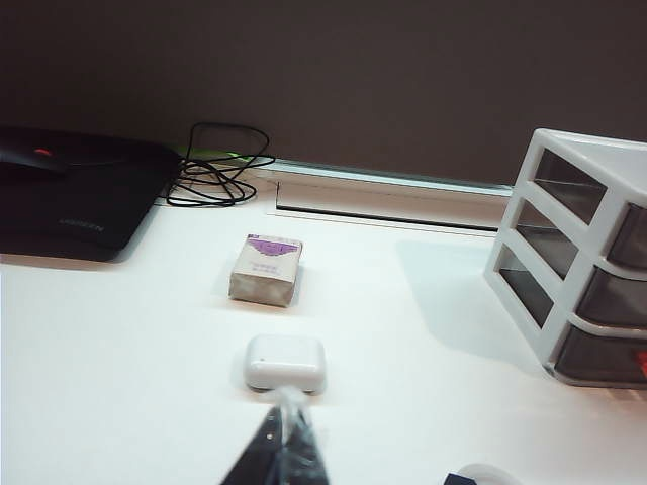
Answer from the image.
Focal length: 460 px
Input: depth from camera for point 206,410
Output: The depth is 29.4 cm.
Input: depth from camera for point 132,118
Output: The depth is 63.4 cm.
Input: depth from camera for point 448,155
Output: The depth is 67.6 cm.
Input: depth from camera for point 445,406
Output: The depth is 32.5 cm.
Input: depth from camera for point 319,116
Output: The depth is 64.1 cm.
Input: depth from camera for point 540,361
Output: The depth is 38.1 cm.
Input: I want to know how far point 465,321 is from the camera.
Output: Around 41.9 cm.
